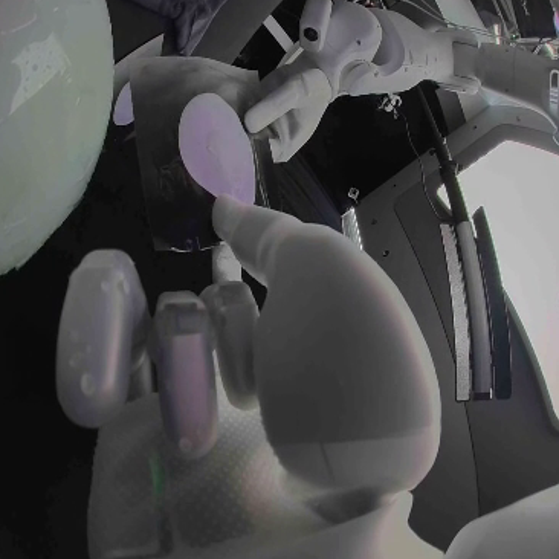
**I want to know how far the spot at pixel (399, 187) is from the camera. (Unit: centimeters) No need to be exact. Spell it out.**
Two hundred twenty-one centimetres

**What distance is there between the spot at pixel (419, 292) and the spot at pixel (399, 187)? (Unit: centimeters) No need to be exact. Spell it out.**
One hundred thirty-one centimetres

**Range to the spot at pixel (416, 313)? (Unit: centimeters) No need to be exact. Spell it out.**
One hundred thirty-eight centimetres

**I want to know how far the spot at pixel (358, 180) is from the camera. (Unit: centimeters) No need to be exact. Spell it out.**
Two hundred fifty-three centimetres

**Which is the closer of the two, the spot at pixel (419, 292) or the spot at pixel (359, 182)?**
The spot at pixel (419, 292)

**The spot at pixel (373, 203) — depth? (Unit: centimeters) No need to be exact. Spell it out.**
Two hundred forty-three centimetres

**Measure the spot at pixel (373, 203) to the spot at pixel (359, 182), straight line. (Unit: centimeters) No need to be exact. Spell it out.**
Thirty-two centimetres

